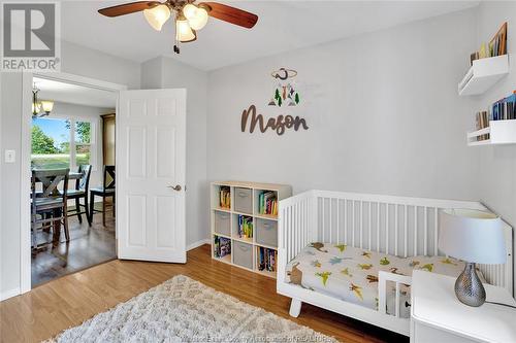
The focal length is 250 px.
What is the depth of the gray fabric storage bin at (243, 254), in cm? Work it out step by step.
Edges: (242, 242), (242, 267)
Real size: about 28.5 cm
Size in the image = 267 - 242 = 25 px
Distance from the camera = focal length * real size / size in the image = 250 * 28.5 / 25 = 285.0 cm
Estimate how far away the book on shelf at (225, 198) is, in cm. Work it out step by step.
Edges: (224, 185), (224, 208)
Real size: about 28.5 cm
Size in the image = 208 - 185 = 23 px
Distance from the camera = focal length * real size / size in the image = 250 * 28.5 / 23 = 309.8 cm
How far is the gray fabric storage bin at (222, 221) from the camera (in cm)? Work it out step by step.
Edges: (222, 211), (222, 234)
Real size: about 27.6 cm
Size in the image = 234 - 211 = 23 px
Distance from the camera = focal length * real size / size in the image = 250 * 27.6 / 23 = 300.0 cm
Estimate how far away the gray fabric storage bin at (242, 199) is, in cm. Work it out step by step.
Edges: (243, 187), (243, 212)
Real size: about 28.4 cm
Size in the image = 212 - 187 = 25 px
Distance from the camera = focal length * real size / size in the image = 250 * 28.4 / 25 = 284.0 cm
